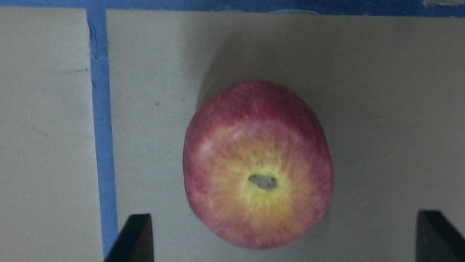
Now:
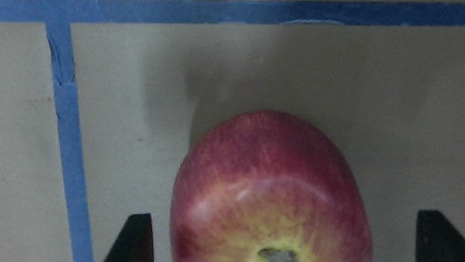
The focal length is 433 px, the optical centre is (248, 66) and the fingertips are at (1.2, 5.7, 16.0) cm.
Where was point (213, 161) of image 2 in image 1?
[216, 112]
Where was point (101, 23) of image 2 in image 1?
[130, 10]
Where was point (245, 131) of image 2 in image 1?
[240, 92]
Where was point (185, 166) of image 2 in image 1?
[194, 120]
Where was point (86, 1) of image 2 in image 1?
out of view
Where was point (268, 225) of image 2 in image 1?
[256, 156]
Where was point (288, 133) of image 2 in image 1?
[273, 93]
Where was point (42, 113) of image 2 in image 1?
[80, 81]
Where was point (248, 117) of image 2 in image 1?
[243, 83]
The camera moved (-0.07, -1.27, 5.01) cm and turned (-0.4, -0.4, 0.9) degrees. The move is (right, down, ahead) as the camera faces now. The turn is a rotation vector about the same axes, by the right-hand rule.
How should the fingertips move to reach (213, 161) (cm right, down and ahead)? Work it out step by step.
In image 1: (216, 112)
Lens distortion: small
Without the rotation = (216, 112) rotated by (0.4, 0.4, -0.9) degrees = (220, 109)
Parallax in y = 109 - 161 = -52 px
Pixels from centre = 109 - 66 = 43 px
Depth = (focal length · move down - pixels from centre · move ahead) / parallax = (433 · (-1.27) - 43 · 5.01) / (-52) = (-549.91 - 215.43) / (-52) = -765.34 / (-52) = 14.7 cm
Right of the camera = (x - centre x) · depth / focal length = (213 - 248) · 14.7 / 433 = -1.2 cm
Down from the camera = (y - centre y) · depth / focal length = (161 - 66) · 14.7 / 433 = 3.2 cm
From the fingertips = (right, down, depth) - fingertips = (-1.2, 3.2, 14.7) - (1.2, 5.7, 16.0) = (-2.4, -2.5, -1.3) cm
Would the fingertips close on that exact spot? no
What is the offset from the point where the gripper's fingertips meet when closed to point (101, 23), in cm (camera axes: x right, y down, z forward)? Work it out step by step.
In image 1: (130, 10)
Lens distortion: small
Without the rotation = (130, 10) rotated by (0.4, 0.4, -0.9) degrees = (132, 9)
Parallax in x = 132 - 101 = 31 px
Pixels from centre = 132 - 248 = -116 px
Depth = (focal length · move right - pixels from centre · move ahead) / parallax = (433 · (-0.07) - (-116) · 5.01) / 31 = (-30.31 - (-581.16)) / 31 = 550.85 / 31 = 17.8 cm
Right of the camera = (x - centre x) · depth / focal length = (101 - 248) · 17.8 / 433 = -6.0 cm
Down from the camera = (y - centre y) · depth / focal length = (23 - 66) · 17.8 / 433 = -1.8 cm
From the fingertips = (right, down, depth) - fingertips = (-6.0, -1.8, 17.8) - (1.2, 5.7, 16.0) = (-7.2, -7.5, 1.8) cm
Would the fingertips close on that exact spot? no
